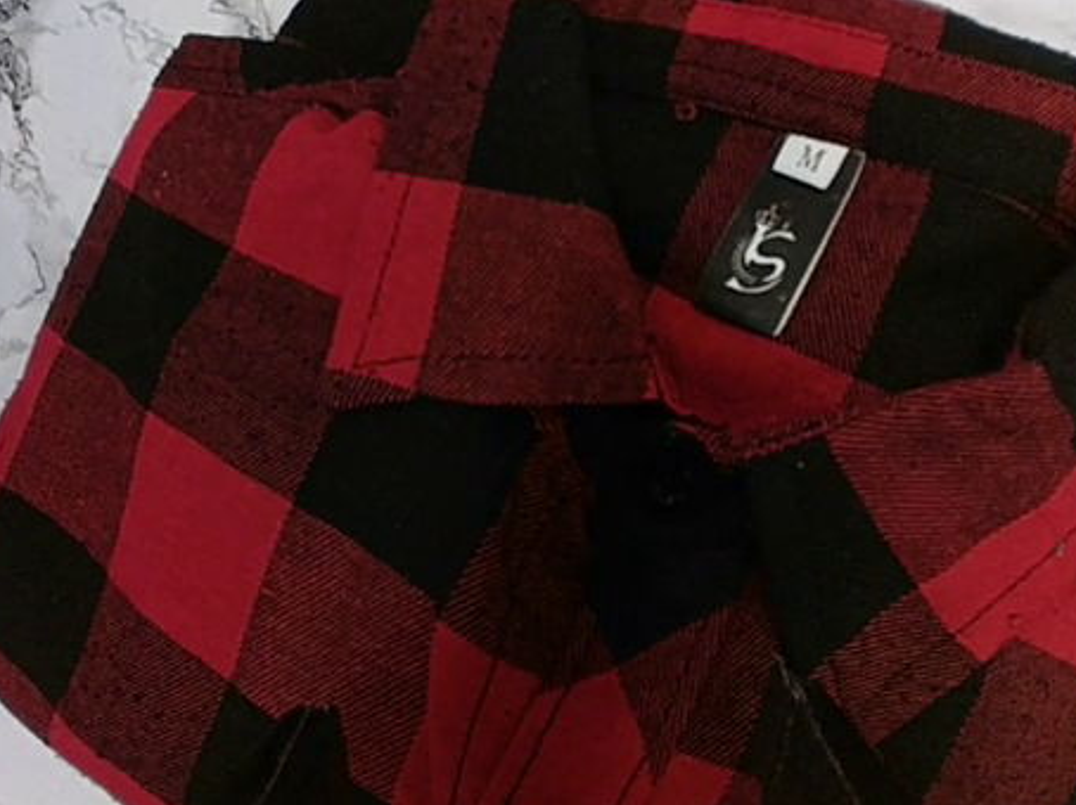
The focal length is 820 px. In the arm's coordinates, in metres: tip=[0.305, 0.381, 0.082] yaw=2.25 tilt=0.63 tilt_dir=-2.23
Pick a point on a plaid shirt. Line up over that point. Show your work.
Plaid shirt: at (603, 597)
Spot straight below the gripper: (561, 683)
Offset right in the image: about 0.006 m
Offset up in the image: about 0.014 m
Image right, in the arm's axes = (cos(yaw), sin(yaw)) = (cos(2.25), sin(2.25)) = (-0.628, 0.778)
Image up, in the arm's axes = (-sin(yaw), cos(yaw)) = (-0.778, -0.628)
Move = offset right * image right + offset up * image up = 0.006 * (-0.628, 0.778) + 0.014 * (-0.778, -0.628) = (-0.015, -0.004) m
Goal = tip + move = (0.305, 0.381) + (-0.015, -0.004) = (0.290, 0.377) m
Distance to move = sqrt((-0.015)^2 + (-0.004)^2) = 0.016 m
Already lined up (within 0.02 m)? 0.016 < 0.02, so yes
